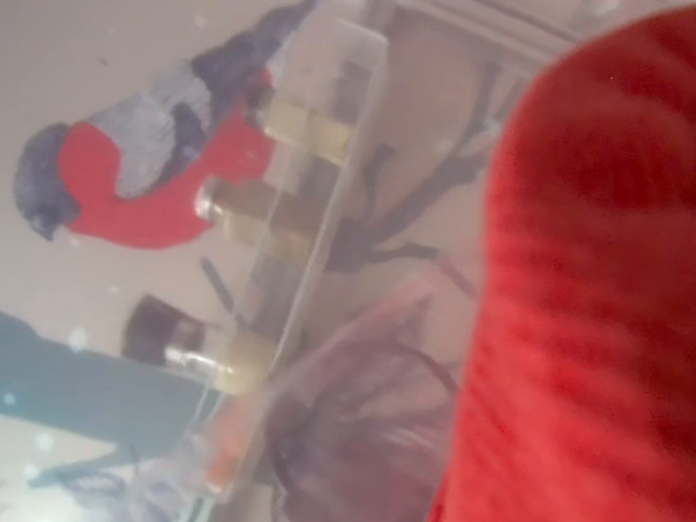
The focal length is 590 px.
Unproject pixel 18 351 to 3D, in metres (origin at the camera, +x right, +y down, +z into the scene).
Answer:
(-0.336, 0.096, 0.743)

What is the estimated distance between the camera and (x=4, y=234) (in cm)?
76.5

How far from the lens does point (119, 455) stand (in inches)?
28.03

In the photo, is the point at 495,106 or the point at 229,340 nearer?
the point at 229,340

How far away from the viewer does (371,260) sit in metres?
0.712

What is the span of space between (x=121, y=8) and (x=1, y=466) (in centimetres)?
48.3

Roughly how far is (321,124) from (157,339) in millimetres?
243

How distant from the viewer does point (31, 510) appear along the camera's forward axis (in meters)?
0.714

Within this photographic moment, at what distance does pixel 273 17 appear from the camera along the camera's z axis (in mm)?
768

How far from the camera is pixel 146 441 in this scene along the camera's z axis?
28.01 inches

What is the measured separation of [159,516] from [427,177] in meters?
0.462

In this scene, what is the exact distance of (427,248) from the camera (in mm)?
706

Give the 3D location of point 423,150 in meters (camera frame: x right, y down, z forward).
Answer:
(0.095, -0.121, 0.725)

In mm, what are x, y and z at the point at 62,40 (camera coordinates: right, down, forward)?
(-295, -219, 790)

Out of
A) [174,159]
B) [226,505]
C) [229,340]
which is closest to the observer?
[229,340]

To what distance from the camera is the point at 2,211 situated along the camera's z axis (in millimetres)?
769

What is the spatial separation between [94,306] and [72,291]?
1.04 inches

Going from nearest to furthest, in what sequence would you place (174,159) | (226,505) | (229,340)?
(229,340), (226,505), (174,159)

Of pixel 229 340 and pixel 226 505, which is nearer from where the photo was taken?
pixel 229 340

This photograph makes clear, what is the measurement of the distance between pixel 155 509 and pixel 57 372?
0.173m

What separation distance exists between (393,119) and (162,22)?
0.274 metres

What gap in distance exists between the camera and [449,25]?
72.8cm
